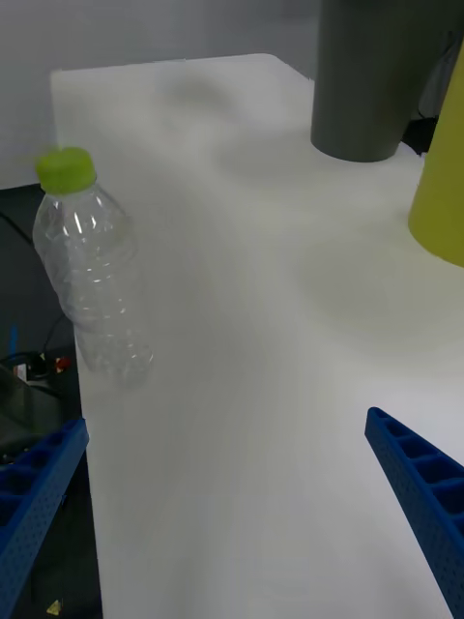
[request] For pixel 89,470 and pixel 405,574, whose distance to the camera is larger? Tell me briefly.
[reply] Looks like pixel 89,470.
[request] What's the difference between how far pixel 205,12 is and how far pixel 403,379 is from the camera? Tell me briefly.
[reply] Around 51.2 in deeper.
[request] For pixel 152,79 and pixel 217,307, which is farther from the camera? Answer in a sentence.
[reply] Pixel 152,79 is further.
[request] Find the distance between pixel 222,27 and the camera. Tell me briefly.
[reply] Depth: 68.2 in.
